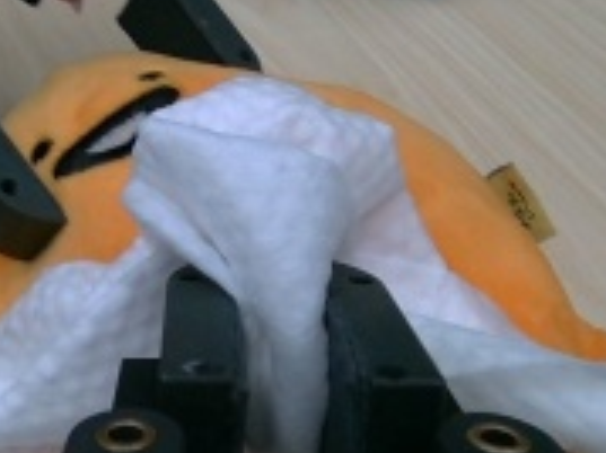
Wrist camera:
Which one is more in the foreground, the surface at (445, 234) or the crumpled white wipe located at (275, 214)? The crumpled white wipe located at (275, 214)
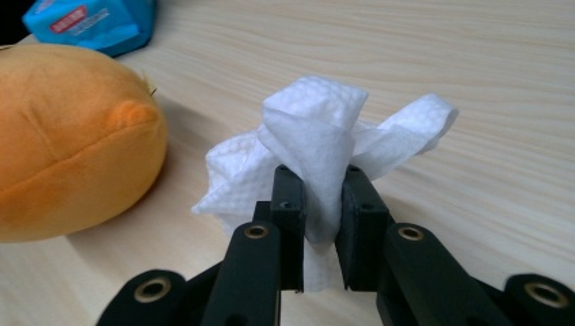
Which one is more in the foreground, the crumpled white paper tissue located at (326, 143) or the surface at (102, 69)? The crumpled white paper tissue located at (326, 143)
